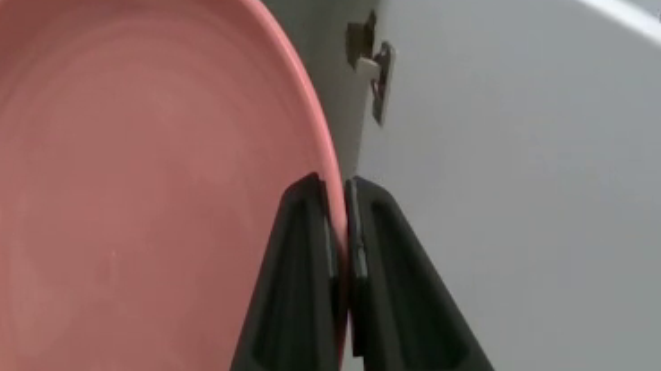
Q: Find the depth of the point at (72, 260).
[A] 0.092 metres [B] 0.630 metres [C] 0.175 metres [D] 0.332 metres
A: C
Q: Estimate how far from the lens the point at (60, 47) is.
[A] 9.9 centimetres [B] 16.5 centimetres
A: B
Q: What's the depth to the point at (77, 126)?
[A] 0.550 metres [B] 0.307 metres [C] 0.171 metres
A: C
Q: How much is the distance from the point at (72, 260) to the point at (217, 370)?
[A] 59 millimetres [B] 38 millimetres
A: A
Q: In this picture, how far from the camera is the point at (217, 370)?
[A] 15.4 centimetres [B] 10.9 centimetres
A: A
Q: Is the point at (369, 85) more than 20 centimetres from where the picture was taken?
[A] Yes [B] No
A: A
